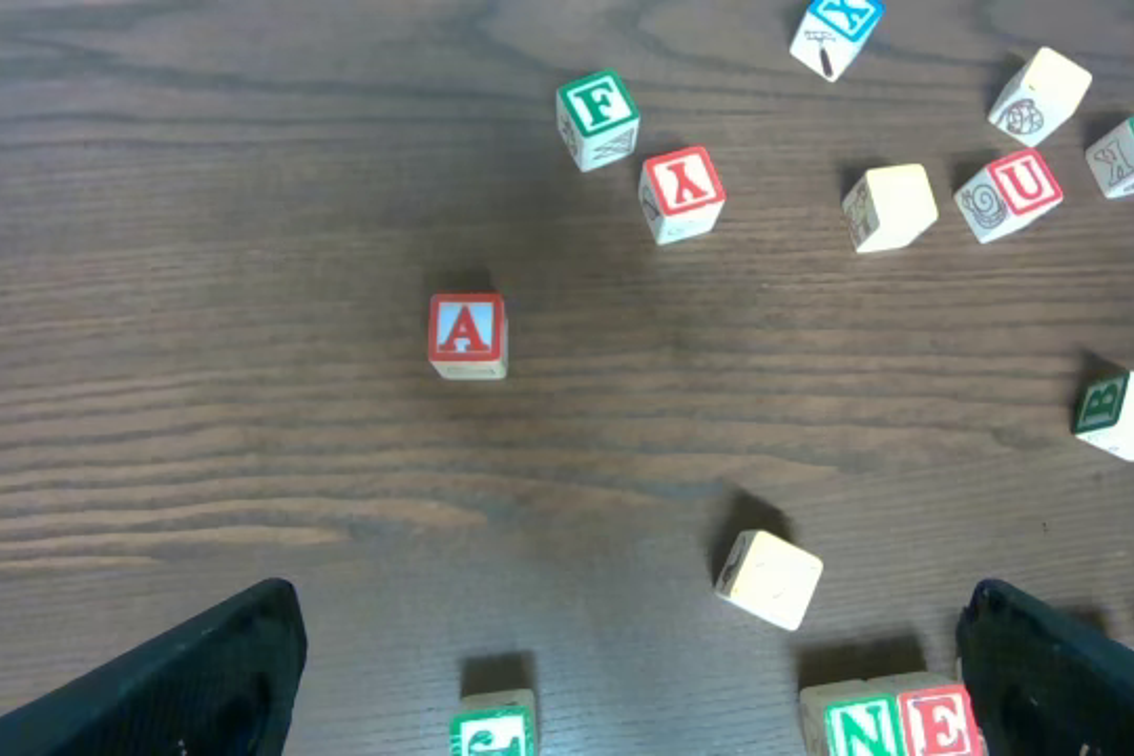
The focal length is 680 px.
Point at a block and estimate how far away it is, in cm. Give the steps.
Pixel: (1044, 93)
Edge pixels: (1012, 79), (1070, 117)
Size in pixels = sqrt((1070 - 1012)**2 + (117 - 79)**2) = 69 px
Physical size ~ 3.5 cm
Depth = focal length * physical size / size in pixels = 680 * 3.5 / 69 = 34.5 cm
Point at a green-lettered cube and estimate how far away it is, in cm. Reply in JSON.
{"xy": [1132, 410], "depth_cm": 30.3}
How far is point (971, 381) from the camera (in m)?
0.332
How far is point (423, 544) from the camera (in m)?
0.293
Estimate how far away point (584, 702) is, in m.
0.283
